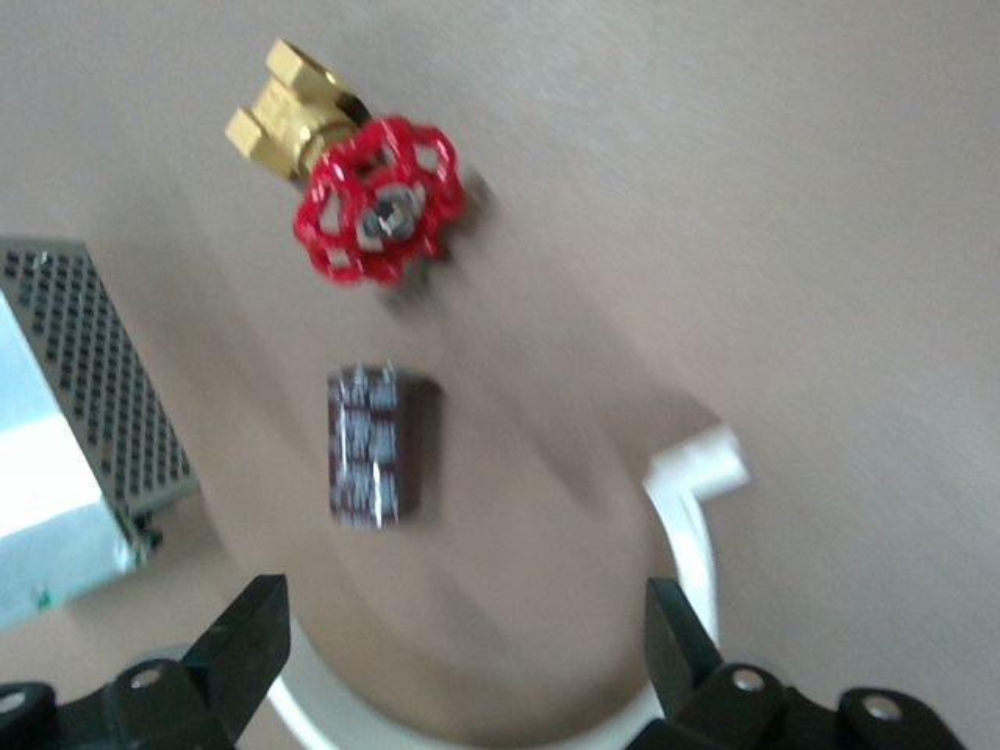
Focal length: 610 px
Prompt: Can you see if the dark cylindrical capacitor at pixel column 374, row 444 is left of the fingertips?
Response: Yes

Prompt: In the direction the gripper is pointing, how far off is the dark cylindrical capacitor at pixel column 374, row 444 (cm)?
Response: 2.2 cm

